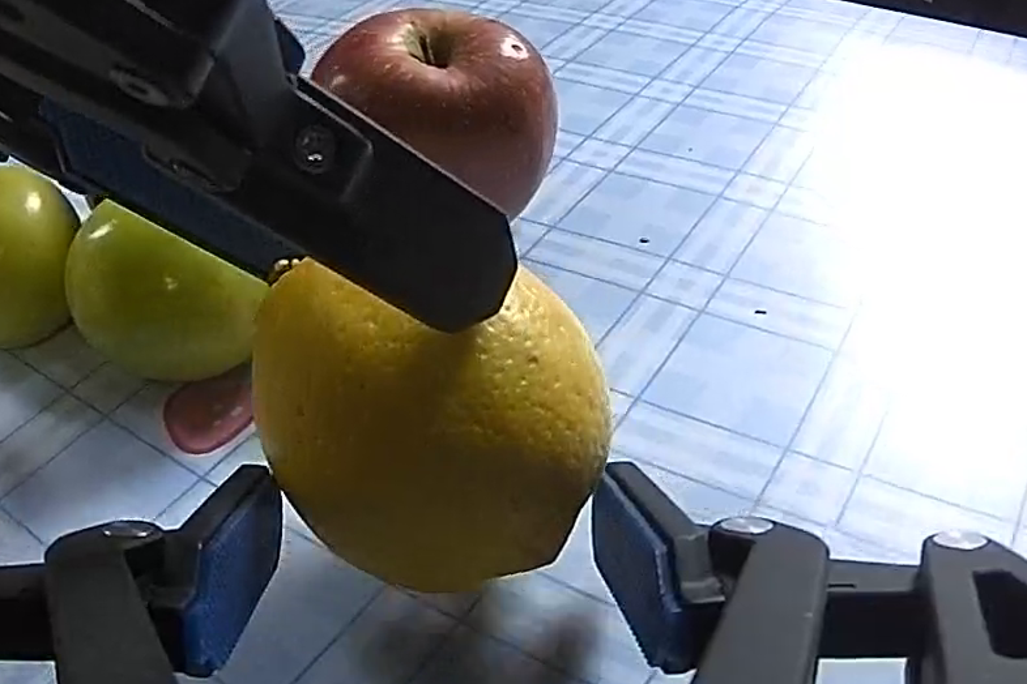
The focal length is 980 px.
Which is safer from a crop that removes the top part of the photo, the red apple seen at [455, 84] or the lemon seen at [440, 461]? Return JSON.
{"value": "the lemon"}

If the image is covered over from the top downward, is the lemon hidden before the red apple? Return JSON.
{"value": "no"}

If this were one lens of a stereo pair, which would show the larger disparity between left and right images: the lemon or the red apple? Return JSON.
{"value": "the lemon"}

In a depth map from this camera where larger values mean farther, would the red apple have a smaller value than the lemon? Return JSON.
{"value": "no"}

